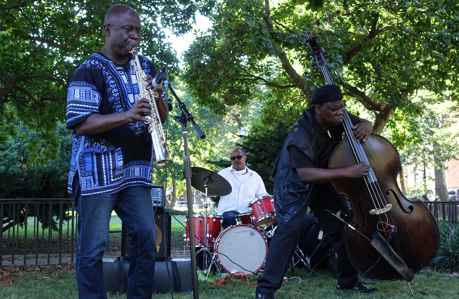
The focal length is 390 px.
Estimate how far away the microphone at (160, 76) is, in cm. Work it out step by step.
Edge pixels: (164, 65), (156, 87)
True size parallel to the image plane ≈ 14.6 cm
Apparent size = √((164 - 156)² + (87 - 65)²) = 23 px
Distance from the camera = focal length · true size / apparent size = 390 · 14.6 / 23 = 247.6 cm
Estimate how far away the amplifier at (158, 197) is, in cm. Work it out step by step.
Edge pixels: (157, 185), (157, 207)
True size parallel to the image plane ≈ 29.5 cm
Apparent size = 207 - 185 = 22 px
Distance from the camera = focal length · true size / apparent size = 390 · 29.5 / 22 = 523.0 cm
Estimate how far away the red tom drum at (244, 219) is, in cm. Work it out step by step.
Edge pixels: (235, 218), (251, 218)
True size parallel to the image plane ≈ 25.9 cm
Apparent size = 251 - 235 = 16 px
Distance from the camera = focal length · true size / apparent size = 390 · 25.9 / 16 = 631.3 cm
